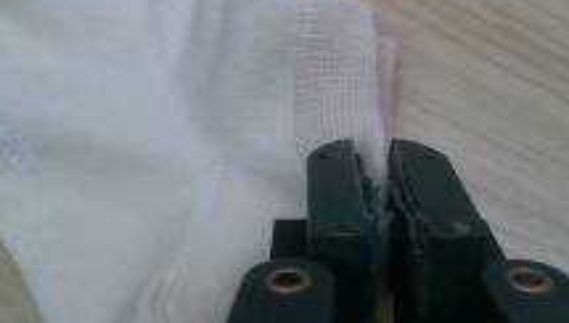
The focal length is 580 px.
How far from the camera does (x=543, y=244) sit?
0.109 meters

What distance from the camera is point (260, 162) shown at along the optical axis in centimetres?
11.2

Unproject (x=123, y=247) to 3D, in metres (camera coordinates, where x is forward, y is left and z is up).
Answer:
(0.110, 0.030, -0.016)

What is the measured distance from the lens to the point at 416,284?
0.254ft

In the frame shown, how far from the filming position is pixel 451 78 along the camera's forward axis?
0.130m

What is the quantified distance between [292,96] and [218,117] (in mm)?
17

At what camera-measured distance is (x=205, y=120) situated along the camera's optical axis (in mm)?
124

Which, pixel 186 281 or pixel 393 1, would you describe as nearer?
pixel 186 281

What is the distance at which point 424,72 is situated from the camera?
13.2 centimetres

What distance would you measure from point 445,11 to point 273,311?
99mm

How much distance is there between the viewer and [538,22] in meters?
0.132

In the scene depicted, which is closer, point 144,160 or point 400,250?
point 400,250

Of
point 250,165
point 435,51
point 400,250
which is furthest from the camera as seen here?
point 435,51

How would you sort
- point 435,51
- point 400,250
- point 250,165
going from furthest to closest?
point 435,51 → point 250,165 → point 400,250

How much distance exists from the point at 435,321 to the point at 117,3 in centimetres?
11.5

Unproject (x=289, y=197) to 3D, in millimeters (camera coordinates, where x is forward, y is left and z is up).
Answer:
(106, -1, -7)

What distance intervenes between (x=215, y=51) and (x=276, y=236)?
2.45 inches

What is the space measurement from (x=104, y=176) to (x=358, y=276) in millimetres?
65

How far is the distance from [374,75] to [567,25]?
53 mm

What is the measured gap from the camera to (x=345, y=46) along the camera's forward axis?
4.67 inches

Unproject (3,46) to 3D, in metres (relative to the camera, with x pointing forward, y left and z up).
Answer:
(0.152, 0.071, 0.029)

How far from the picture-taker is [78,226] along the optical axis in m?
0.116

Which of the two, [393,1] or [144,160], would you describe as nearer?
[144,160]
